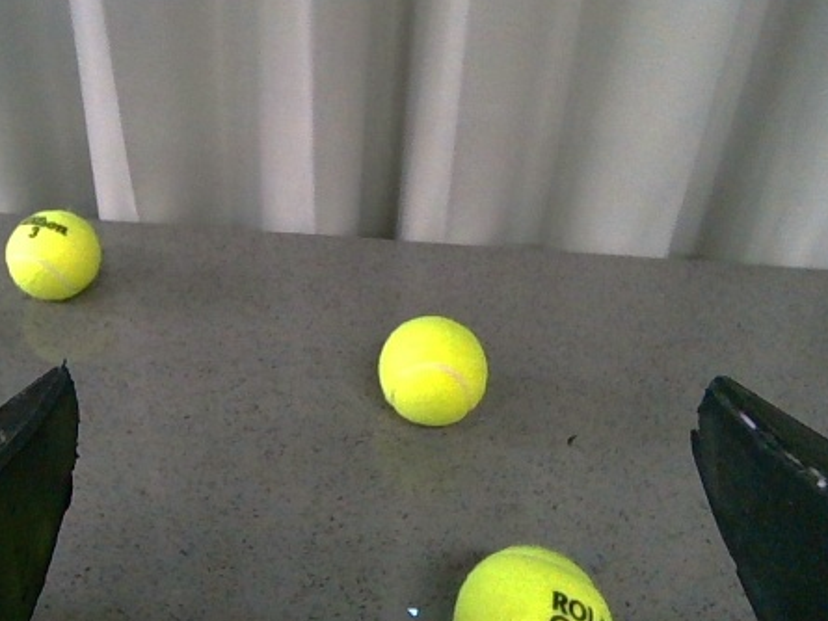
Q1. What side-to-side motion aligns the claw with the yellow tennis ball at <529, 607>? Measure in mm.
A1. 79 to the right

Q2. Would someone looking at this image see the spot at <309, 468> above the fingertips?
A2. no

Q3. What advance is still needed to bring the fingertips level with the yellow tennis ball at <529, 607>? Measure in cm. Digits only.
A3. 10.5

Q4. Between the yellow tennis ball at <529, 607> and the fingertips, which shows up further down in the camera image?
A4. the yellow tennis ball at <529, 607>

